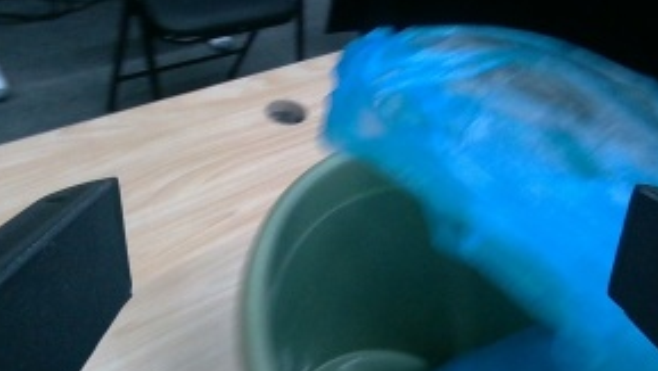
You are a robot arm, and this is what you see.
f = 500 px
The tub at (342, 251) lies at roughly 29 centimetres from the camera.
The depth of the spot at (208, 260) exceeds that of the spot at (108, 367) by 8 centimetres.
From the lens, the spot at (354, 14) is about 160 centimetres away.
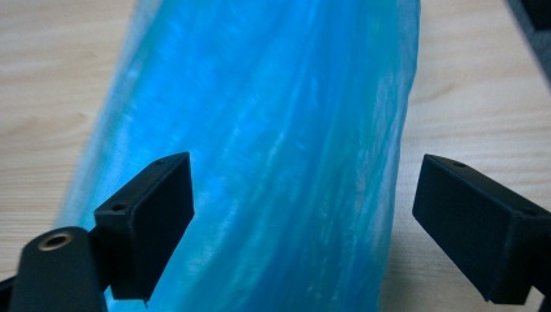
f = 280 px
The bag at (273, 130) lies at roughly 15 centimetres from the camera.
From the lens, the spot at (351, 261) is about 12 centimetres away.
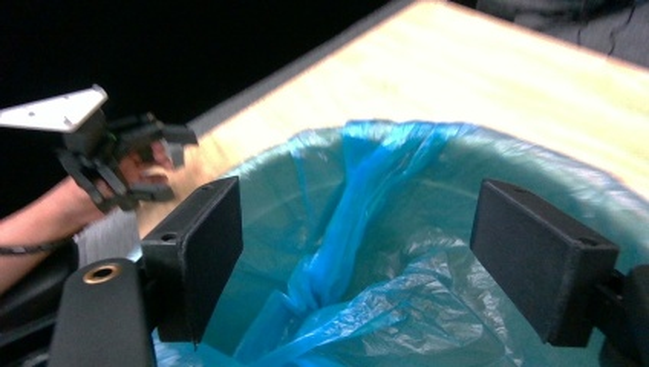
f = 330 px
The spot at (368, 42) lies at roughly 56 centimetres from the camera.
From the lens, the spot at (22, 42) is about 80 centimetres away.
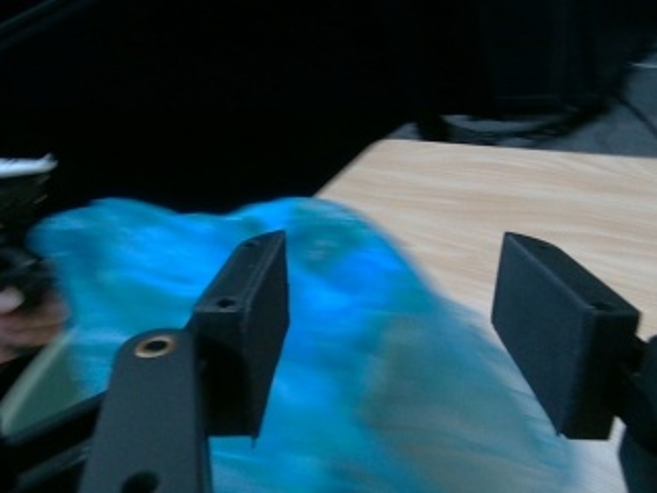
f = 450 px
The spot at (495, 27) lies at roughly 141 centimetres from the camera.
From the lens, the spot at (555, 130) is about 157 centimetres away.
